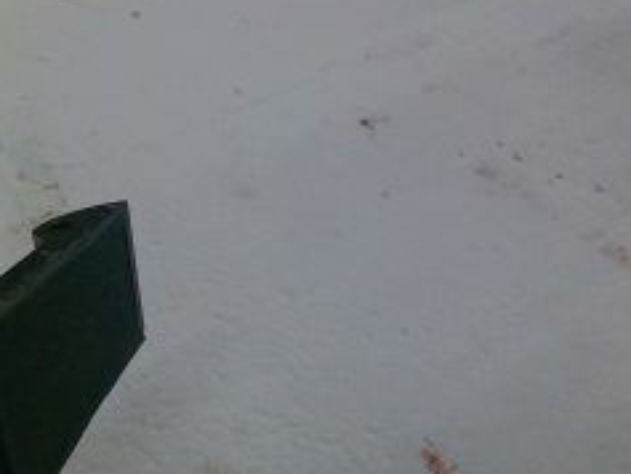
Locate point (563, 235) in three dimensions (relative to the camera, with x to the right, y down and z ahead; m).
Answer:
(0.078, 0.000, 0.179)

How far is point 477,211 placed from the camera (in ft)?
0.615

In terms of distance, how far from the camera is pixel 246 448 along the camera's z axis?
131 millimetres

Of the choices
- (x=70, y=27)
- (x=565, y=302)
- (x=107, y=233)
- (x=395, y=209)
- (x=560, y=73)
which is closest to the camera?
(x=107, y=233)

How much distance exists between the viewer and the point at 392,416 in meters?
0.136

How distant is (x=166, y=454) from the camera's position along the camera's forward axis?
5.14 inches

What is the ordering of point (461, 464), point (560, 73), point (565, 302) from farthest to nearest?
point (560, 73)
point (565, 302)
point (461, 464)

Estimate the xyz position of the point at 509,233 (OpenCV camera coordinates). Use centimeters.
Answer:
(6.2, -0.1, 18.0)

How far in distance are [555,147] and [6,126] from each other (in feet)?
0.692

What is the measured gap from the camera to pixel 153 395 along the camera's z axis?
14.1 cm

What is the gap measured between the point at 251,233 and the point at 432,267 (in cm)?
5.7

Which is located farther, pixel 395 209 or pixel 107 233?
pixel 395 209

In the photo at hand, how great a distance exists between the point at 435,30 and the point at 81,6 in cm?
18.9

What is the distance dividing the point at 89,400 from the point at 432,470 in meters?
0.077

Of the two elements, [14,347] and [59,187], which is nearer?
[14,347]

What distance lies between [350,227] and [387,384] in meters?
0.057

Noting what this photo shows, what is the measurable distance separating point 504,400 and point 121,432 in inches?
3.54

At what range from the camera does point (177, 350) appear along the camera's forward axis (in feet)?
0.494

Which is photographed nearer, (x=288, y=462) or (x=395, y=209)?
(x=288, y=462)

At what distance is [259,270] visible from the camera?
0.559 feet

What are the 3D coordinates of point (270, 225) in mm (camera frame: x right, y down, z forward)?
(-14, -4, 185)

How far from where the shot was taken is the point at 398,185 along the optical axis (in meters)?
0.198

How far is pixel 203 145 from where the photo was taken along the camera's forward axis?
0.217 metres
